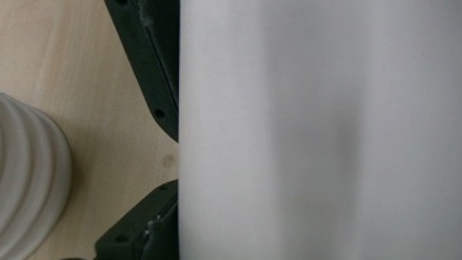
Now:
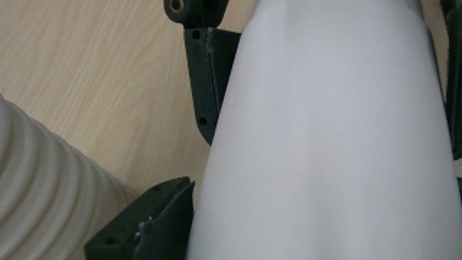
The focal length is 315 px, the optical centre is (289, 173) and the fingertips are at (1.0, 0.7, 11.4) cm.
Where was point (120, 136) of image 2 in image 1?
[26, 42]
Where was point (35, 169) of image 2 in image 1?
out of view
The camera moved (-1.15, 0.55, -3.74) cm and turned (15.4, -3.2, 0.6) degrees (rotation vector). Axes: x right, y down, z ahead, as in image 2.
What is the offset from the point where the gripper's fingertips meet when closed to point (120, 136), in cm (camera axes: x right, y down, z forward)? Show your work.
In image 1: (26, 42)
Lens distortion: small
Without the rotation = (26, 42) rotated by (-15.4, 3.2, -0.6) degrees = (70, 139)
Disparity in x = 70 − 120 = -50 px
Pixels from centre = 70 − 289 = -219 px
Depth = (focal length × move right − pixels from centre × move ahead) / disparity = (315 × (-1.15) − (-219) × (-3.74)) / (-50) = (-362.25 − 819.06) / (-50) = -1181.31 / (-50) = 23.6 cm
Right of the camera = (x − centre x) × depth / focal length = (120 − 289) × 23.6 / 315 = -12.7 cm
Down from the camera = (y − centre y) × depth / focal length = (136 − 173) × 23.6 / 315 = -2.8 cm
Offset = (right, down, depth) − fingertips = (-12.7, -2.8, 23.6) − (1.0, 0.7, 11.4) = (-13.7, -3.5, 12.2) cm
If I closed now, would that point be between the fingertips? no
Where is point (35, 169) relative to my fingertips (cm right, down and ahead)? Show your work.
In image 1: out of view, so can't triangulate
Depth ≈ 12.3 cm
Right of the camera = (x − centre x) × depth / focal length = (35 − 289) × 12.3 / 315 = -9.9 cm
Down from the camera = (y − centre y) × depth / focal length = (169 − 173) × 12.3 / 315 = -0.2 cm
Offset = (right, down, depth) − fingertips = (-9.9, -0.2, 12.3) − (1.0, 0.7, 11.4) = (-10.9, -0.9, 0.9) cm
If I closed now, would that point be between the fingertips? no
